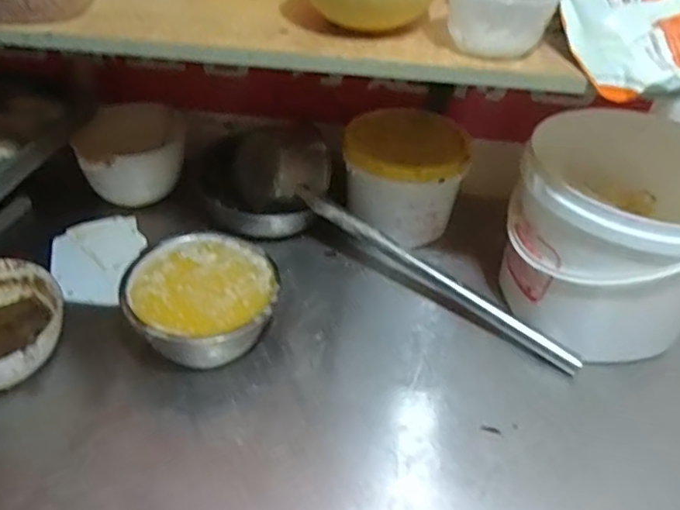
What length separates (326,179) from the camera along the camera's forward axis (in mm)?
937

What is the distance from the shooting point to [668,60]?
1.915 feet

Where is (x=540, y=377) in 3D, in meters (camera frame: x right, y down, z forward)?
(0.250, 0.153, 0.784)

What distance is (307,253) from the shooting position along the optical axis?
37.78 inches

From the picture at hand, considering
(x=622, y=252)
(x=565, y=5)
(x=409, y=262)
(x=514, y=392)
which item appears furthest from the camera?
(x=409, y=262)

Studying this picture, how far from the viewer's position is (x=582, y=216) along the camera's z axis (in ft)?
2.251

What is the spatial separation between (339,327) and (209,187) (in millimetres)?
333

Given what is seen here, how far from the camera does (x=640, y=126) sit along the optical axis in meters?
0.764

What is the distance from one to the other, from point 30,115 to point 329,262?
0.558 metres

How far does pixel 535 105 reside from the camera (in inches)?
39.09

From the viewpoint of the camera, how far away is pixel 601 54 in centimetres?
59.1

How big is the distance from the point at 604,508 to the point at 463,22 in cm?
52.4

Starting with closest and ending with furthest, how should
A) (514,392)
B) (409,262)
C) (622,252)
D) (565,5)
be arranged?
(565,5) < (622,252) < (514,392) < (409,262)

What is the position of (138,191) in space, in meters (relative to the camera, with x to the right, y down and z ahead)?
(-0.330, -0.105, 0.982)

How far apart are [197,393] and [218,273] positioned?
152mm

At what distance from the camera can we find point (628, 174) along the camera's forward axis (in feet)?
2.649

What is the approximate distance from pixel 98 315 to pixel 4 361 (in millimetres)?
186

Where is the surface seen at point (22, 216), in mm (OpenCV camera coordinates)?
(-520, -63, 969)

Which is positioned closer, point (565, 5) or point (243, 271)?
point (565, 5)

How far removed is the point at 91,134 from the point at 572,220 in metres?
0.776

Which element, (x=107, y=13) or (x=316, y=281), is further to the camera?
(x=316, y=281)

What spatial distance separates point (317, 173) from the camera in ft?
3.049

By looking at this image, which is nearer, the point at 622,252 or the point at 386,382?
the point at 622,252
